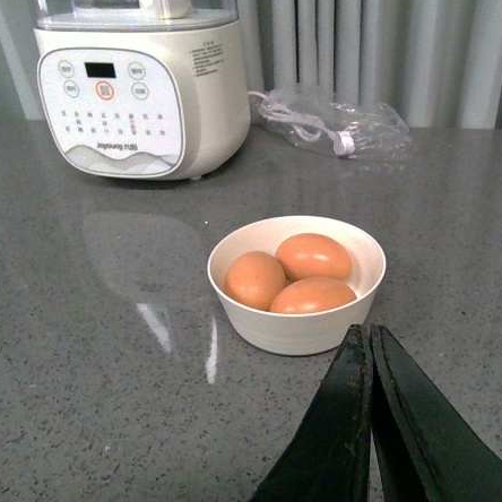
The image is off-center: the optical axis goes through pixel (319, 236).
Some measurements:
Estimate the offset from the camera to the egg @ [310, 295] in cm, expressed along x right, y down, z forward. (-0.6, 3.6, 27.5)
